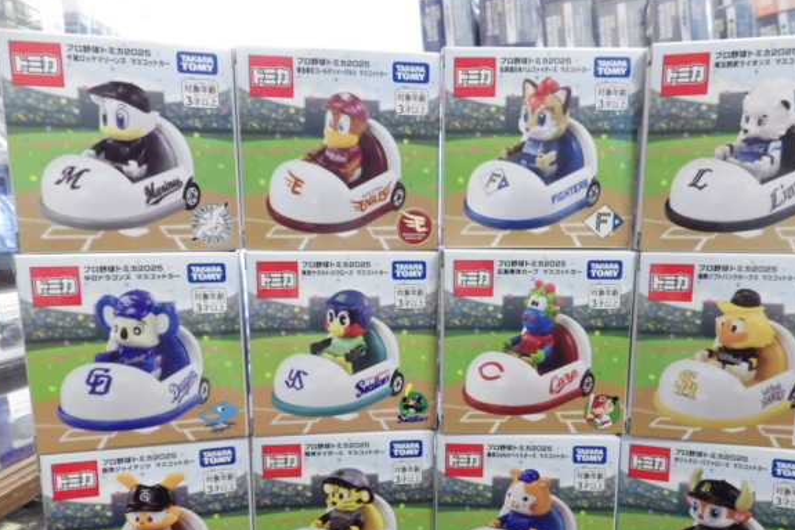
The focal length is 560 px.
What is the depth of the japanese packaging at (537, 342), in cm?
26.4
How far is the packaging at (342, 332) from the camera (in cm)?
26.5
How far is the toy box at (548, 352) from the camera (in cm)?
26.4
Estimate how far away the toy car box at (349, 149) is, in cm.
25.4
